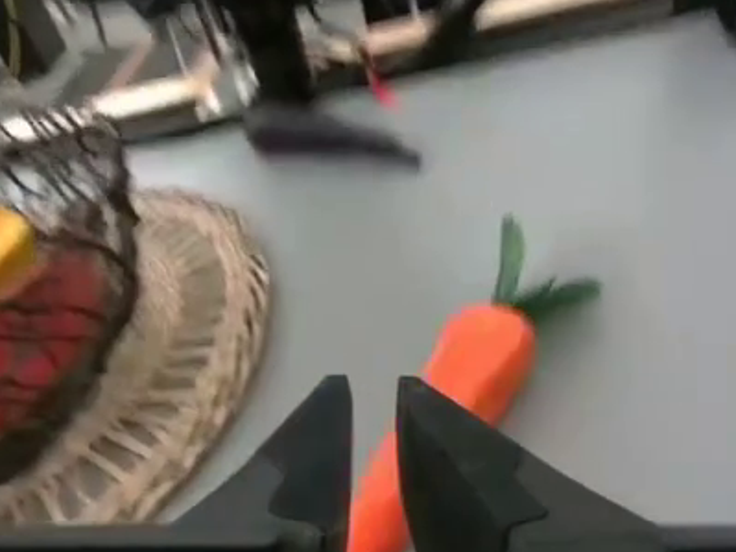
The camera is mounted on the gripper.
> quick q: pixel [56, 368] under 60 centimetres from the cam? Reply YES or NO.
YES
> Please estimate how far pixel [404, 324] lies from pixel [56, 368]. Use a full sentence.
The Euclidean distance from pixel [404, 324] to pixel [56, 368] measures 184 millimetres.
